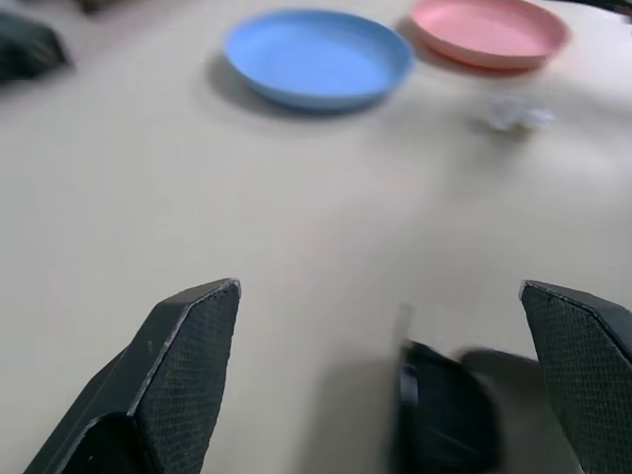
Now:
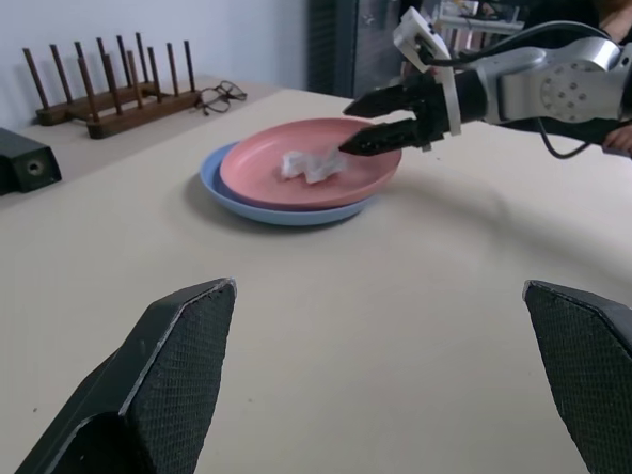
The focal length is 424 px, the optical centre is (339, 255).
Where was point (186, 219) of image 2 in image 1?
[213, 103]
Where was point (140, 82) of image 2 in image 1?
out of view
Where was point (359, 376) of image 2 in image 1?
[406, 245]
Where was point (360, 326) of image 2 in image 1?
[401, 201]
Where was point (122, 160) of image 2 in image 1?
[126, 40]
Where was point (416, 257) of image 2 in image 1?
[446, 135]
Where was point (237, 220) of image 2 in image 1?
[264, 102]
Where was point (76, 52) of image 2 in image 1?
out of view
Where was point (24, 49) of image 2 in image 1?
out of view
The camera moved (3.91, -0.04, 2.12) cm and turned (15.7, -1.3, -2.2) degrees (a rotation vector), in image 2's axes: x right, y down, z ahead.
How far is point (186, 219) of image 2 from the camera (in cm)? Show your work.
In image 1: (213, 103)
Lens distortion: small
Corrected for the turn = (213, 103) rotated by (-15.7, 1.3, 2.2) degrees = (234, 222)
Parallax in x = 234 - 186 = 48 px
Pixels from centre = 234 - 339 = -105 px
Depth = (focal length * move right - pixels from centre * move ahead) / parallax = (424 * 3.91 - (-105) * 2.12) / 48 = (1657.84 - (-222.6)) / 48 = 1880.44 / 48 = 39.2 cm
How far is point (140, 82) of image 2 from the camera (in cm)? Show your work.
In image 1: out of view, so can't triangulate
Estimated depth: about 71.6 cm
